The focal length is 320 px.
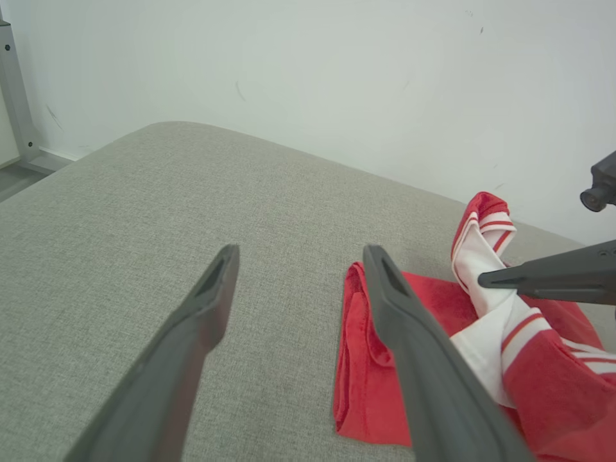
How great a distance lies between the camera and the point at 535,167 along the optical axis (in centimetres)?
61.2

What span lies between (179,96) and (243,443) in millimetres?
648

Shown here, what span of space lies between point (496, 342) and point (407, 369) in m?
0.153

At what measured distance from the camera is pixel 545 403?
0.540 ft

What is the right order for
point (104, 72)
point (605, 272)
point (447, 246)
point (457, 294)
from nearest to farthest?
point (605, 272), point (457, 294), point (447, 246), point (104, 72)

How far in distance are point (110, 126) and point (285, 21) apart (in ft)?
1.514

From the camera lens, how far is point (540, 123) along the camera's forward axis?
568mm

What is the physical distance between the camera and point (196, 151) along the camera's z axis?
39.3 centimetres

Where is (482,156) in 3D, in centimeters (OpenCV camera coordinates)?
(34.0, -14.5, 61.4)

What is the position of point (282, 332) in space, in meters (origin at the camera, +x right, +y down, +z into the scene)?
(-0.018, 0.071, 0.220)

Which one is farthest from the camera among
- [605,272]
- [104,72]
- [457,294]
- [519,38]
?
[104,72]

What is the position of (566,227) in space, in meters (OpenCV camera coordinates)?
(0.552, -0.007, 0.671)

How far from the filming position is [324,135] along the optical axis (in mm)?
632

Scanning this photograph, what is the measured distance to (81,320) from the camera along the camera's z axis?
0.641 ft

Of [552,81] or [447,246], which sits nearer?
[447,246]

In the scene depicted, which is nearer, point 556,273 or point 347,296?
point 556,273

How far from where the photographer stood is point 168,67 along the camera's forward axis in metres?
0.599

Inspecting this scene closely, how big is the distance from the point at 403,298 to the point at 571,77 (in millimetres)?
672

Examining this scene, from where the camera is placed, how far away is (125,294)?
0.214m

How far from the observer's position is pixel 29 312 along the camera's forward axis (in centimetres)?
19.0

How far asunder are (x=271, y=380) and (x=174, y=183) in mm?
226

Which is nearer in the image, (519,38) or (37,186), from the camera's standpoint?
(37,186)

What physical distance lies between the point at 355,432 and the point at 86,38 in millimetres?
807
